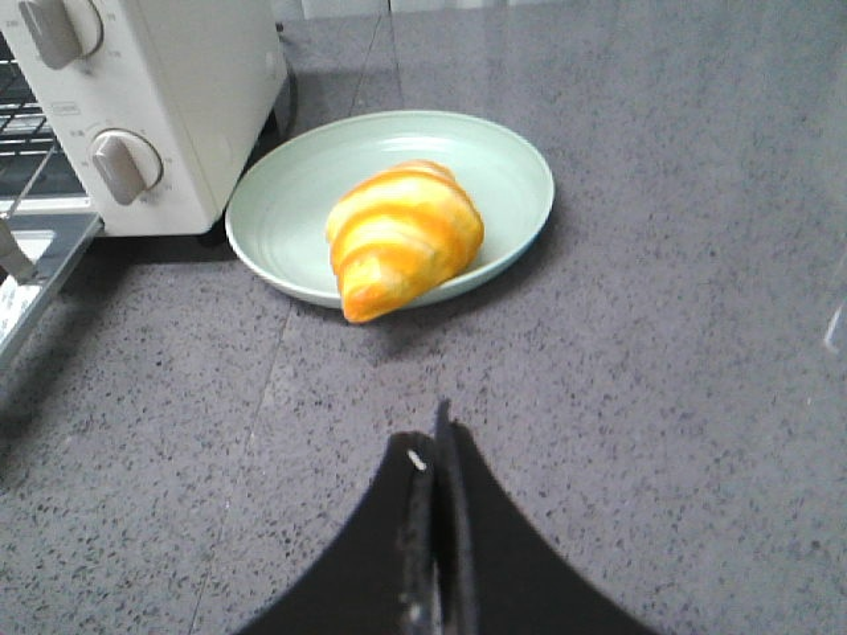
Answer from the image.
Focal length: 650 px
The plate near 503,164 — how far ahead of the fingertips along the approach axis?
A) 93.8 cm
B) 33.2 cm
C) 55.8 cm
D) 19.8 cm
B) 33.2 cm
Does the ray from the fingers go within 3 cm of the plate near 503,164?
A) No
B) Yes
A) No
